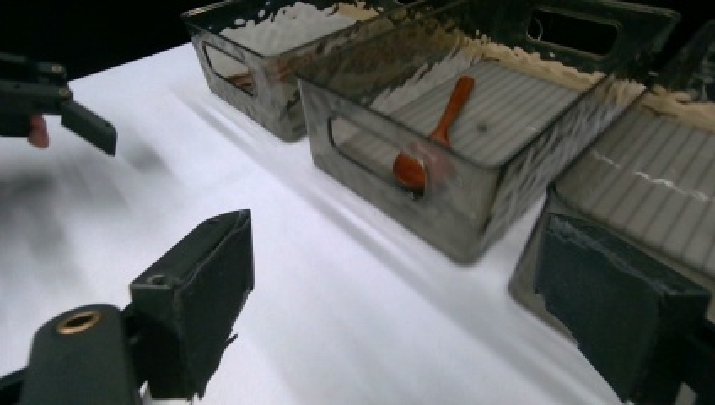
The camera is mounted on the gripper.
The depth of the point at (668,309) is 0.06 meters.
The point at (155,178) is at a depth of 0.30 meters.
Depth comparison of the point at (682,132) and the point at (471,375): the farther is the point at (682,132).
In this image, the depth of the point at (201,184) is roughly 0.29 meters.
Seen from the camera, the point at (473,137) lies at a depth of 0.30 meters.
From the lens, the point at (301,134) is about 0.32 meters away.
